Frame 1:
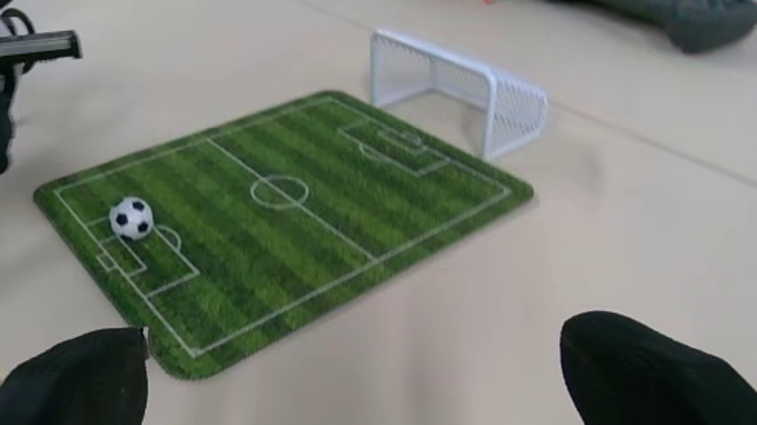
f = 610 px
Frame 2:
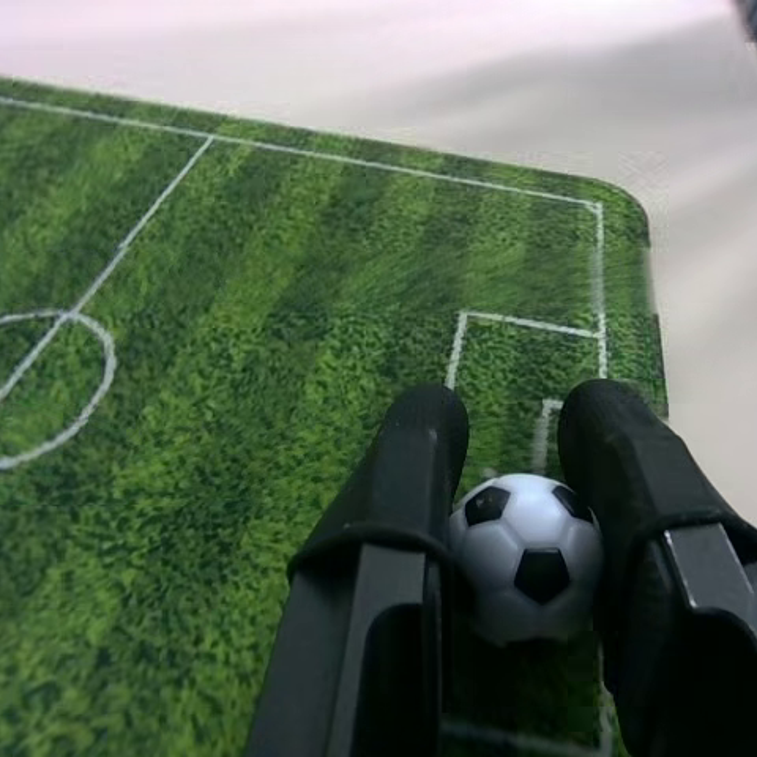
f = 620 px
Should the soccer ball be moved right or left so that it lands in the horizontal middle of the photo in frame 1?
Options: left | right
right
